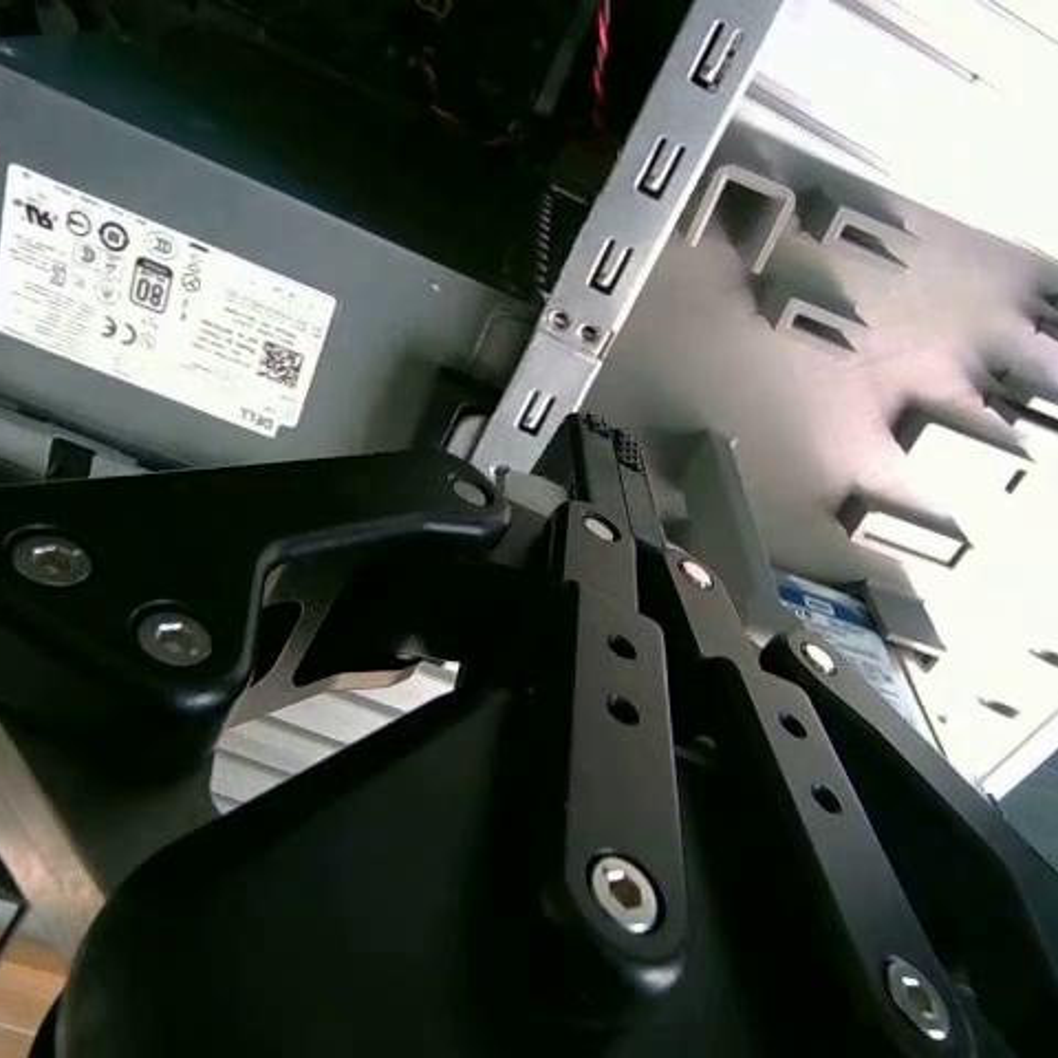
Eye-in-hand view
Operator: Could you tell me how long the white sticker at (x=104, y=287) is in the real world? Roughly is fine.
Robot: 8 centimetres
